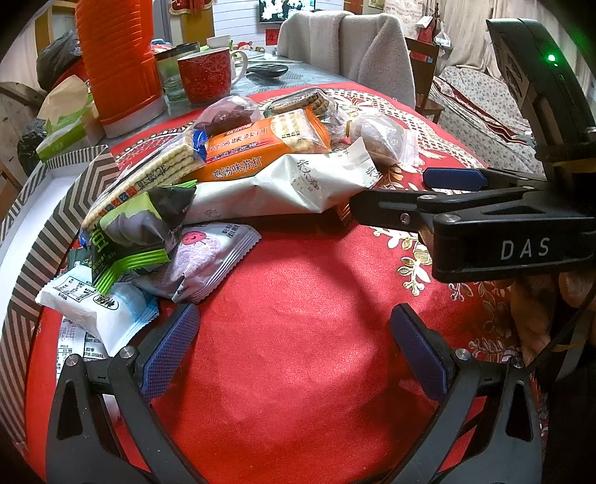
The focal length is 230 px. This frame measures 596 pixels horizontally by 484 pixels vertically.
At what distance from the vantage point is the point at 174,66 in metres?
0.27

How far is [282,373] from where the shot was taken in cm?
9.7

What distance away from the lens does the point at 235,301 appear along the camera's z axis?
11.9 centimetres

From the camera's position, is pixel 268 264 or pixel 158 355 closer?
pixel 158 355

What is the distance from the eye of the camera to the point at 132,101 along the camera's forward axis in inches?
9.37

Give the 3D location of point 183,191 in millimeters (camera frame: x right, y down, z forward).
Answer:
(-58, -27, 108)

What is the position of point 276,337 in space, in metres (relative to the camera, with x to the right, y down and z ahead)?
(-0.009, 0.047, 0.108)

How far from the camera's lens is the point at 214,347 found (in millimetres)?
103

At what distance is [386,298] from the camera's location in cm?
12.0

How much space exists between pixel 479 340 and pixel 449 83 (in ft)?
10.88

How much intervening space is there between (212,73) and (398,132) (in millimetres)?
276

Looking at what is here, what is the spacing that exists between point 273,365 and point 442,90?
295.1 centimetres

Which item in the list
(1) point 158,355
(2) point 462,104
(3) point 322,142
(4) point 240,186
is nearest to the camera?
(1) point 158,355

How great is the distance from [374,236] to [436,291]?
2.16 inches

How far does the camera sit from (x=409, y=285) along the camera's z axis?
0.410 ft

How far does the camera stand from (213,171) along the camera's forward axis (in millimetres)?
145

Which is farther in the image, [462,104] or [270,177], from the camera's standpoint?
[462,104]

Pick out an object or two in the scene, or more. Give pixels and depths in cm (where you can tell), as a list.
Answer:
- long white crinkled pouch (283, 186): 12.0 cm
- pale purple packet (205, 261): 10.8 cm
- grey chevron-striped box (56, 209)
- green-and-black packet (130, 231): 7.6 cm
- white-and-blue wrapped snack packet (101, 313)
- clear window (261, 149)
